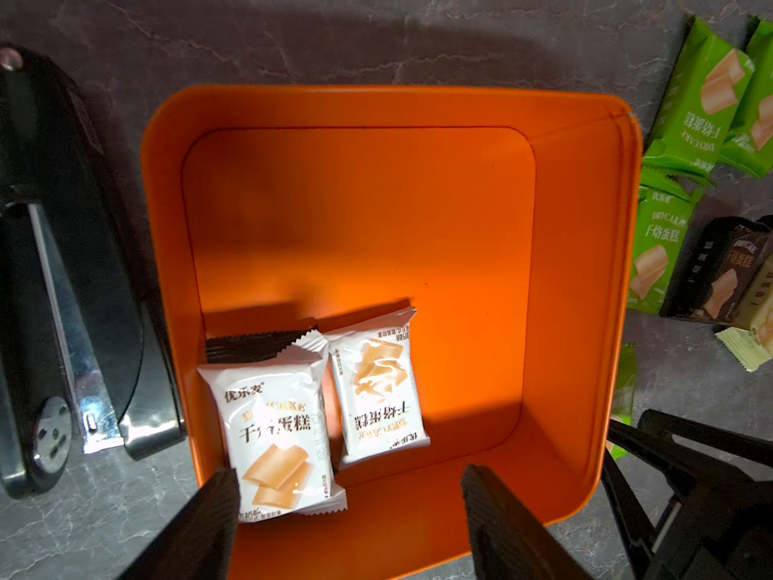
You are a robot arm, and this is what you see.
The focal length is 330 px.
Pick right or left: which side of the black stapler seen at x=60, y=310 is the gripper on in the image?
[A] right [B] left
[A]
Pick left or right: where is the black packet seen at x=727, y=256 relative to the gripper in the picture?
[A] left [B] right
[B]
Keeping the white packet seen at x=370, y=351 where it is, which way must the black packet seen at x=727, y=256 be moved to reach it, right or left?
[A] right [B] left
[B]
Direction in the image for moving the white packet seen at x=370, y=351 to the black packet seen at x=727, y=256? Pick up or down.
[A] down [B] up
[B]
